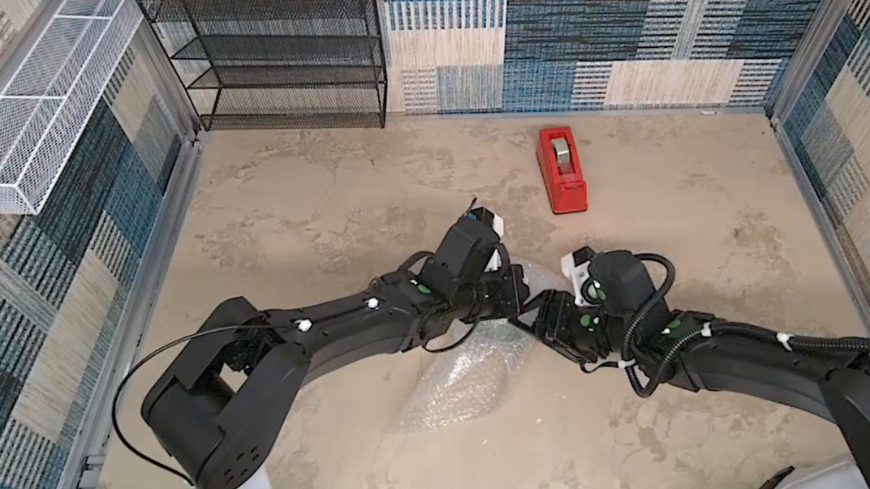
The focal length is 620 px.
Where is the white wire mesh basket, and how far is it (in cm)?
(15, 154), 72.2 cm
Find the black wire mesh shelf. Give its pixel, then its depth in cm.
(267, 37), 112.1 cm
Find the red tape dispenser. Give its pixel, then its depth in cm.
(556, 149), 108.0 cm
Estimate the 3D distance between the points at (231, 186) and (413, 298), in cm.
61.5
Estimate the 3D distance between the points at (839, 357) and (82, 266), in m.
0.971
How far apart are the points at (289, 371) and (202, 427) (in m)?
0.078
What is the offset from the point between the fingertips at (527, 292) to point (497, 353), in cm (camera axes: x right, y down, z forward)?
-4.7, 7.6, -4.3
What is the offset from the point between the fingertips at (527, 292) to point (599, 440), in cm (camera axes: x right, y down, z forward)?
9.3, 19.4, -4.9
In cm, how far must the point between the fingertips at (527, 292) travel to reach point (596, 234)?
22.2
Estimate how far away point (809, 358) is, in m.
0.521
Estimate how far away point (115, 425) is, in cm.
45.9
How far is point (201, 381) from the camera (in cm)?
49.4
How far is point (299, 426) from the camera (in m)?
0.857
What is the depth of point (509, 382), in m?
0.861
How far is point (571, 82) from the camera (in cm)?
122.2
